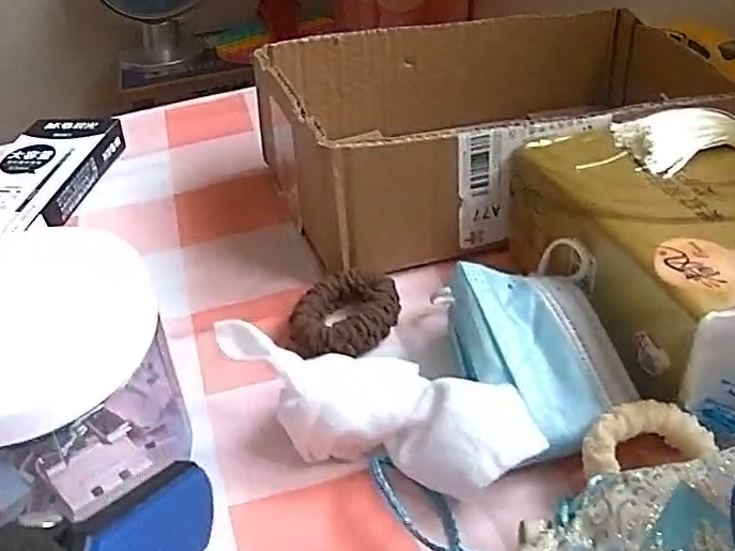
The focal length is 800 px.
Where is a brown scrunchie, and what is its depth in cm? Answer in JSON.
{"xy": [341, 312], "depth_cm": 32.7}
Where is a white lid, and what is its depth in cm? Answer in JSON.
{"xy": [28, 364], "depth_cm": 20.5}
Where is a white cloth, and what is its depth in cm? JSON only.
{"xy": [397, 413], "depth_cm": 25.2}
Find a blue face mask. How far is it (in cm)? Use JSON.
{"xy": [535, 343], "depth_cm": 28.1}
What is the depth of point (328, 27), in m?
1.162
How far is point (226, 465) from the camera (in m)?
0.268
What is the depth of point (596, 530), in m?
0.211
